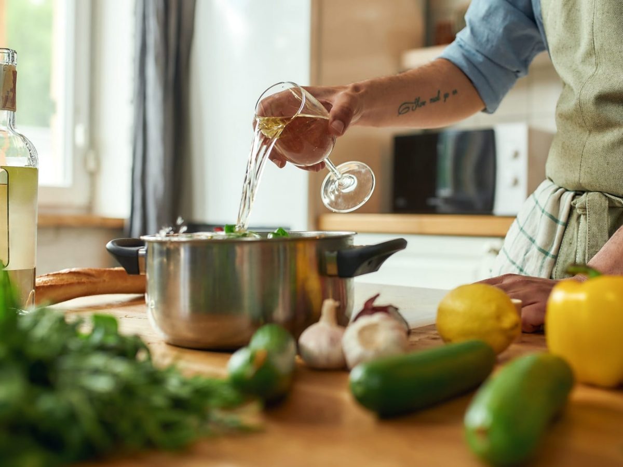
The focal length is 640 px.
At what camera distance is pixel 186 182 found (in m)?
2.88

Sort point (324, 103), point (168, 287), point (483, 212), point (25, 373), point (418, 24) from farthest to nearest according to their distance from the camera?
point (418, 24) > point (483, 212) > point (324, 103) > point (168, 287) > point (25, 373)

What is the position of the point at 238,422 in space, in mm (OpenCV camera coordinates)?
(-47, 122, 415)

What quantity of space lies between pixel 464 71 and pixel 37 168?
0.95 metres

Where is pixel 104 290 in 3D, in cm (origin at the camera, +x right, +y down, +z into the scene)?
(-34, 9, 105)

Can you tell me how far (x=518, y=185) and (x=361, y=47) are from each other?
3.04ft

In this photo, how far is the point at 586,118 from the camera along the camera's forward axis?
3.89 feet

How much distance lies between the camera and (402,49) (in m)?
2.97

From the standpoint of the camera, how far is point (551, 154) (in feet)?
4.29

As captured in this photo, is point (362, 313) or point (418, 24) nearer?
point (362, 313)

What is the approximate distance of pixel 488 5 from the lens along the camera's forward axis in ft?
4.38

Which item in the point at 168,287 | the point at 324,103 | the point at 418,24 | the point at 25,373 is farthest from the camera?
the point at 418,24

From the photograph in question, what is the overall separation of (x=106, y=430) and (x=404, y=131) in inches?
110

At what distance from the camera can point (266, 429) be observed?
1.43ft

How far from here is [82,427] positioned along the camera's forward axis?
1.15 ft

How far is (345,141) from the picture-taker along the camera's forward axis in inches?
106

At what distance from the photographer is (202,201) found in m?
2.84

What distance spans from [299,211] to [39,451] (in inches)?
85.8

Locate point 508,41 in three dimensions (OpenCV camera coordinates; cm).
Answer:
(42, -41, 137)

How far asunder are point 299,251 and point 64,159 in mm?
2530

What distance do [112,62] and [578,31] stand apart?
225 centimetres

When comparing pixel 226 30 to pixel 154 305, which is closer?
pixel 154 305

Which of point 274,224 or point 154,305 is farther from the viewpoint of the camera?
point 274,224
